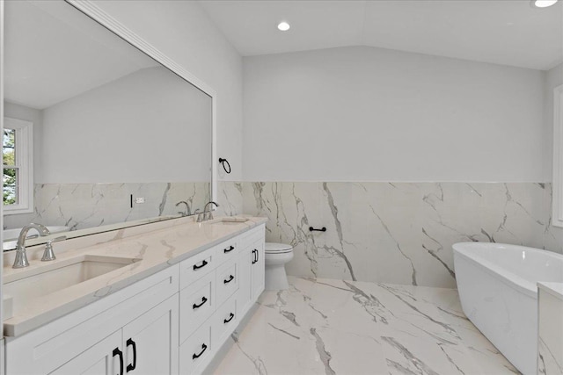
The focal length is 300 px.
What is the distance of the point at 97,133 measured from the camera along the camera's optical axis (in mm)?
1707

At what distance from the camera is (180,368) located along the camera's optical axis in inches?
58.2

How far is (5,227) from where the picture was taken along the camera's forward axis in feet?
4.07

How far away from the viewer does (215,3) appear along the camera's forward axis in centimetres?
273

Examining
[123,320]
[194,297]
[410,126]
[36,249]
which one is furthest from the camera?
[410,126]

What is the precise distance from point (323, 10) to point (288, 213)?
87.8 inches

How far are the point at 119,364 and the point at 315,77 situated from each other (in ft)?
11.2

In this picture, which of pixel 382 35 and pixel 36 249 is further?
pixel 382 35

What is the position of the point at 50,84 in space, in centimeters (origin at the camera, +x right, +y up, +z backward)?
(-112, 50, -143)

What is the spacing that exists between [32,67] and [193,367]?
167 cm

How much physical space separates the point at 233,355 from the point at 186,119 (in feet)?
6.31

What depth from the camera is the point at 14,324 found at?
2.48 ft

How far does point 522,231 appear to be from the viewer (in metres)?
3.18

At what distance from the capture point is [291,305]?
113 inches

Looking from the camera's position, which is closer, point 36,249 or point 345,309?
point 36,249

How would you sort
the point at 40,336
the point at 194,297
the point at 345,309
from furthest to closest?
the point at 345,309 > the point at 194,297 > the point at 40,336

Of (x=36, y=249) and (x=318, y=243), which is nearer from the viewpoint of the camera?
(x=36, y=249)

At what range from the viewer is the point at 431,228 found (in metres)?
3.38

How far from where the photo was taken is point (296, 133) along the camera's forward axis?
371 cm

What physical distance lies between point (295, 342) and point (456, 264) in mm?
1693

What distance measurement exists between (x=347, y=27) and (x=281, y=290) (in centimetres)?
291

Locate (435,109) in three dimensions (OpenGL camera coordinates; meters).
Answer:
(1.74, 0.88, -3.35)

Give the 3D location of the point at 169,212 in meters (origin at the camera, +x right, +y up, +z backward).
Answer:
(-0.91, -0.20, -2.41)
